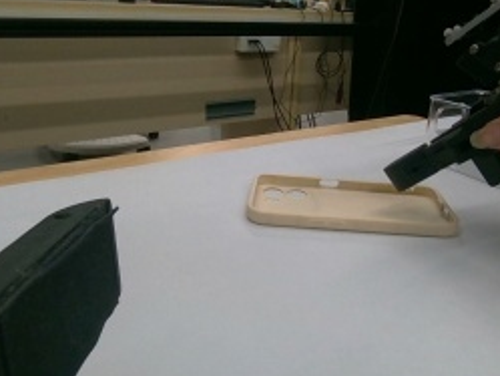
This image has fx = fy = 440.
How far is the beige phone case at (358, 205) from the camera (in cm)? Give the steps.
Actual size ≈ 17.3 cm
Edges: (250, 198), (454, 213)
Size in the image = √((454 - 250)² + (213 - 198)²) = 205 px
Depth = focal length · actual size / size in the image = 440 · 17.3 / 205 = 37.1 cm
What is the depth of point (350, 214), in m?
0.366
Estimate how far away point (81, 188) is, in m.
0.389
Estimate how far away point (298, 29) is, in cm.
132.3
